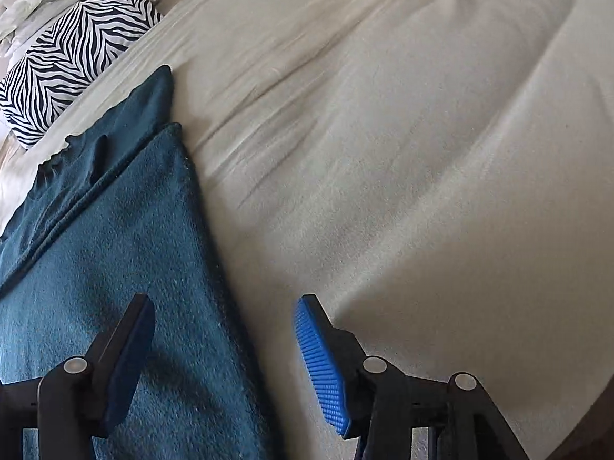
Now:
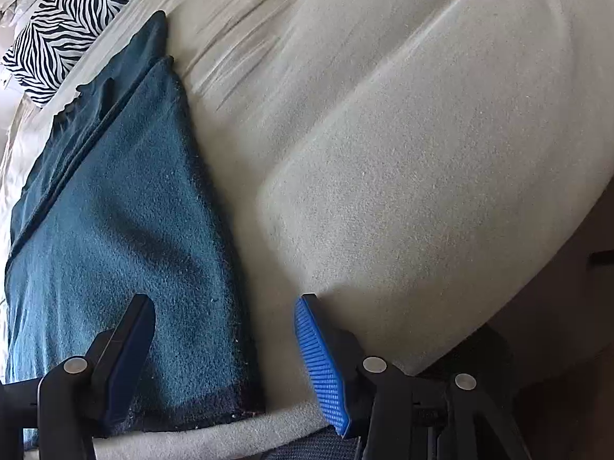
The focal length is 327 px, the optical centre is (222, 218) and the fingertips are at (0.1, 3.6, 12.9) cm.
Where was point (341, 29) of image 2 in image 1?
[398, 123]
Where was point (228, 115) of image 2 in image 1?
[255, 215]
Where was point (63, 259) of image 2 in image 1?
[42, 341]
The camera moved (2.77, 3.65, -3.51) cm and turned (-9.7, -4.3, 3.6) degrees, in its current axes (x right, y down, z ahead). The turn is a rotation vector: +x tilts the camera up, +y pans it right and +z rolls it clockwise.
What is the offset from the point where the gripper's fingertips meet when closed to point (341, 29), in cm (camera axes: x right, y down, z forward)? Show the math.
Match in image 1: (398, 123)
Lens distortion: significant, but it mostly cancels in the depth
Corrected for the turn = (398, 123) rotated by (9.7, 4.3, -3.6) degrees = (437, 40)
Shift in x = 437 - 341 = 96 px
Pixels from centre = 437 - 222 = 215 px
Depth = (focal length * move right - pixels from centre * move ahead) / shift = (327 * 2.77 - 215 * (-3.51)) / 96 = (905.79 - (-754.65)) / 96 = 1660.44 / 96 = 17.3 cm
Right of the camera ≈ 7.6 cm
Down from the camera ≈ -12.1 cm
Offset = (right, down, depth) - fingertips = (7.6, -12.1, 17.3) - (0.1, 3.6, 12.9) = (7.5, -15.7, 4.4) cm
If I closed now, would that point be between the fingertips? no
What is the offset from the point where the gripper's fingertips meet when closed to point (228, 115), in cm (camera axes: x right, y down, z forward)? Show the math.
Match in image 1: (255, 215)
Lens distortion: small
Corrected for the turn = (255, 215) rotated by (9.7, 4.3, -3.6) degrees = (279, 156)
Shift in x = 279 - 228 = 51 px
Pixels from centre = 279 - 222 = 57 px
Depth = (focal length * move right - pixels from centre * move ahead) / shift = (327 * 2.77 - 57 * (-3.51)) / 51 = (905.79 - (-200.07)) / 51 = 1105.86 / 51 = 21.7 cm
Right of the camera ≈ 0.4 cm
Down from the camera ≈ -7.1 cm
Offset = (right, down, depth) - fingertips = (0.4, -7.1, 21.7) - (0.1, 3.6, 12.9) = (0.3, -10.7, 8.8) cm
If I closed now, would that point be between the fingertips? no
